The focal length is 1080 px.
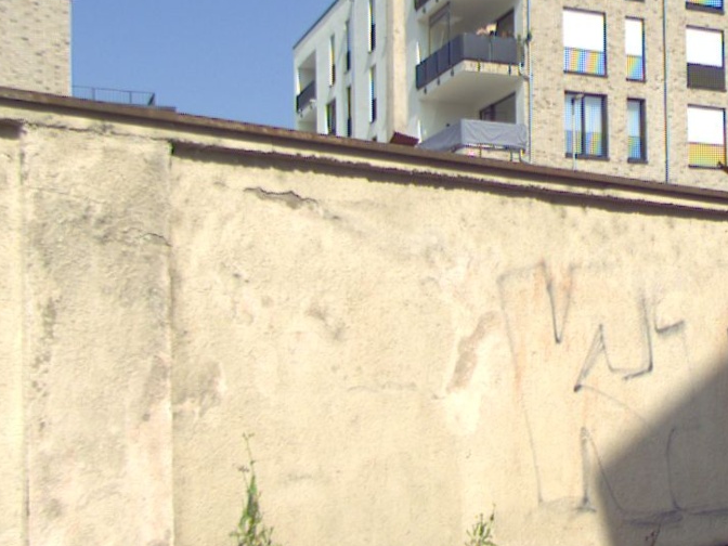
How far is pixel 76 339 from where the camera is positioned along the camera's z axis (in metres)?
4.19

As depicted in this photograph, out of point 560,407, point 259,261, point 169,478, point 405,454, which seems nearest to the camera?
point 169,478

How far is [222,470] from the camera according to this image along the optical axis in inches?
177

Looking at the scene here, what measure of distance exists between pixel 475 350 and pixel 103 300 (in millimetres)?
1859

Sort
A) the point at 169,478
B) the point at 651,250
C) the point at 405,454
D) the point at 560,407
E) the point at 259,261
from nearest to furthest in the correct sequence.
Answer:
the point at 169,478
the point at 259,261
the point at 405,454
the point at 560,407
the point at 651,250

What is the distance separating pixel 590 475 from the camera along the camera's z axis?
5614 mm

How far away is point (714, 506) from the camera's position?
6.14m

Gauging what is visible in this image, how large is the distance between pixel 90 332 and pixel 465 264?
73.9 inches

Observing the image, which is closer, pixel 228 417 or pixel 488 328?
pixel 228 417

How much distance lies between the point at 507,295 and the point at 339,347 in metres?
1.02

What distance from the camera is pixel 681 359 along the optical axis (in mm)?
6093

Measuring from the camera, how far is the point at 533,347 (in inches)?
216

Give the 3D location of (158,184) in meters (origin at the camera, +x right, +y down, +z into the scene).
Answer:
(-0.79, -0.33, 4.39)

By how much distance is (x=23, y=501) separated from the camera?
4083 mm

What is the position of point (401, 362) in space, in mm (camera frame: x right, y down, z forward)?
(181, 403, 5018)

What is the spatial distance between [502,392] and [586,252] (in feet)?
3.03

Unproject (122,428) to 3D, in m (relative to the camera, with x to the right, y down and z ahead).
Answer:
(-0.91, 0.58, 4.26)

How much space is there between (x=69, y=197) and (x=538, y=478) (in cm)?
266

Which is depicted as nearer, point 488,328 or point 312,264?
point 312,264

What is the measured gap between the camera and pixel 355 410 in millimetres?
4876

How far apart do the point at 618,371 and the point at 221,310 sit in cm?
236

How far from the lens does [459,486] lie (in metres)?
5.13
